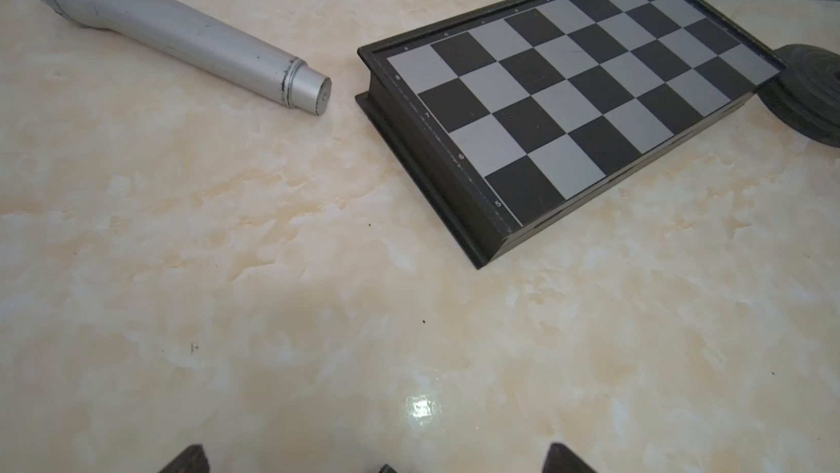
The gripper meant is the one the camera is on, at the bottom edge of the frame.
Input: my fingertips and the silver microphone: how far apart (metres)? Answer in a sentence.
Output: The gap between the jaw tips and the silver microphone is about 0.260 meters.
